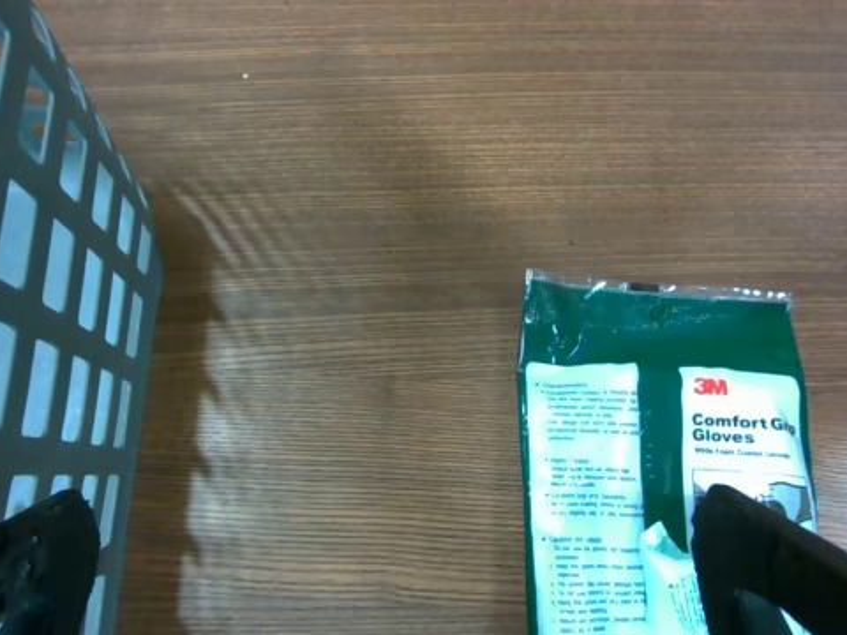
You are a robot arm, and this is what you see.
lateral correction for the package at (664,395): Right.
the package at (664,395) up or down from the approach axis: Down.
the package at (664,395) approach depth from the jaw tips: 15.0cm.
